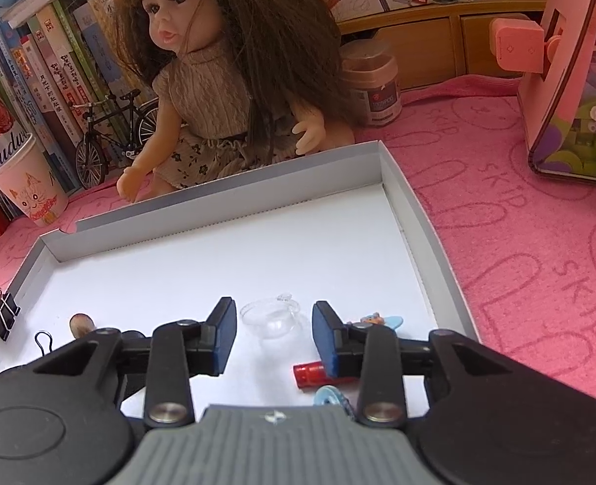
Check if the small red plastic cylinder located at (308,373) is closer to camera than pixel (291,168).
Yes.
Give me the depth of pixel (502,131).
26.8 cm.
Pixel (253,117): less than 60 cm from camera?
Yes.
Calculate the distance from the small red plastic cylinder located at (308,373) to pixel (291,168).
14.0 cm.
